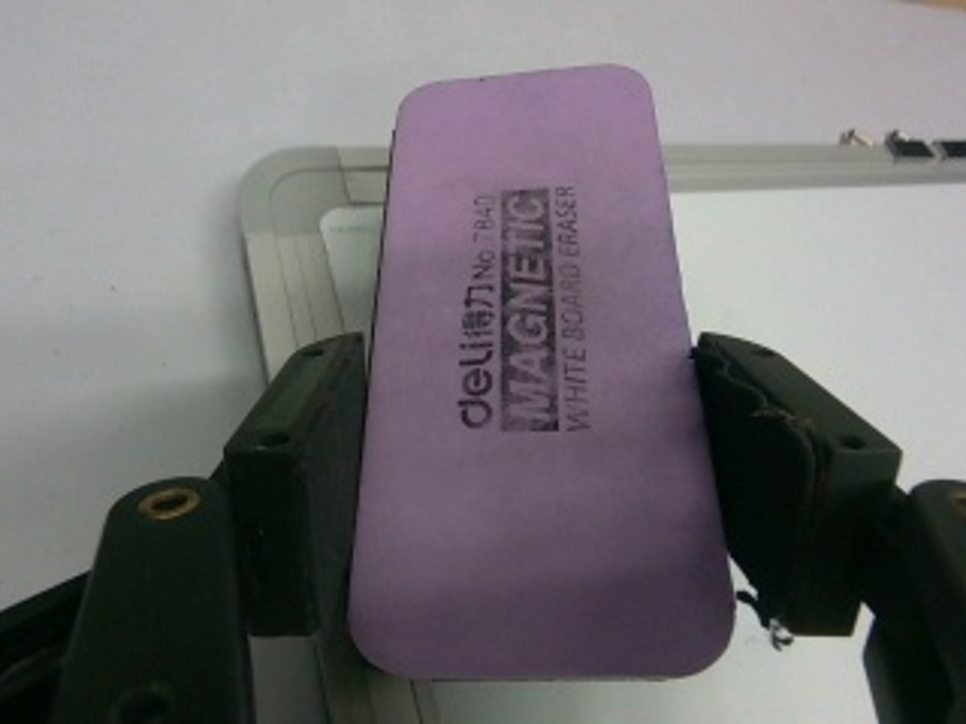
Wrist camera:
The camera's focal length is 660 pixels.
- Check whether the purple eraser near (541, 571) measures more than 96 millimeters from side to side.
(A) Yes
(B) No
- (B)
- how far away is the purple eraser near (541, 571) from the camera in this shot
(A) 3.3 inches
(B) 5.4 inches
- (A)
